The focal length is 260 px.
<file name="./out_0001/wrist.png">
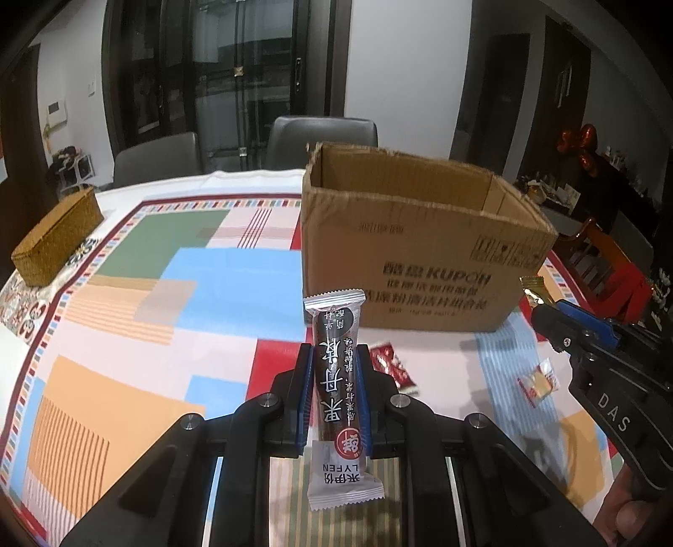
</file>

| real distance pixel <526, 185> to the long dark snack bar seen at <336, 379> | 249.1 cm |
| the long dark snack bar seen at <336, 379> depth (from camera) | 10.7 cm |
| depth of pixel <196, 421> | 6.1 cm |
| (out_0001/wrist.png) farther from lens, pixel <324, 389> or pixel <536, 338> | pixel <536, 338> |
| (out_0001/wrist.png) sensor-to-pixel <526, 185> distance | 168.1 cm |
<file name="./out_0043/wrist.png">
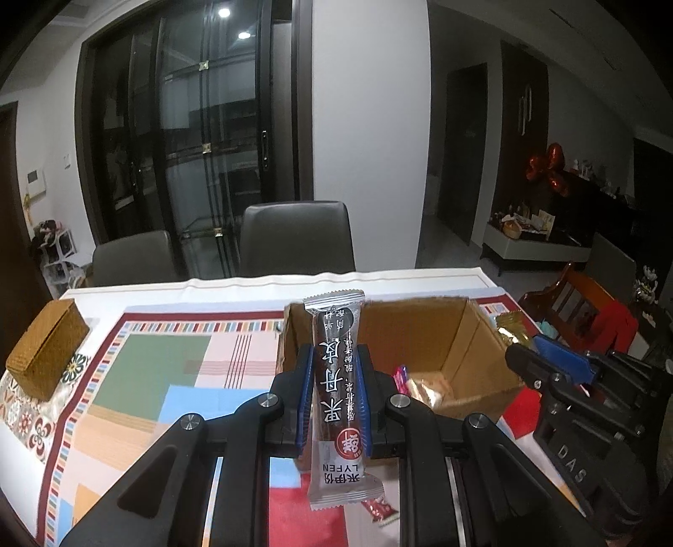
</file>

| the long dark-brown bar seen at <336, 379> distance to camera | 10.7 cm |
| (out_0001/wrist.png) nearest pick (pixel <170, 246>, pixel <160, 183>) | pixel <170, 246> |
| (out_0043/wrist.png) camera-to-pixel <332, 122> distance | 104.3 cm |
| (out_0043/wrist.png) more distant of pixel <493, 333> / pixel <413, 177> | pixel <413, 177> |
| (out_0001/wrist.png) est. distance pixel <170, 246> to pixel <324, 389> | 38.5 cm |
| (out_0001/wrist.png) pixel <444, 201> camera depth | 30.1 cm |
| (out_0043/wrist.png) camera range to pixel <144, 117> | 97.6 cm |
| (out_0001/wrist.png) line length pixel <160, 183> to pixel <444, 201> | 72.2 cm |
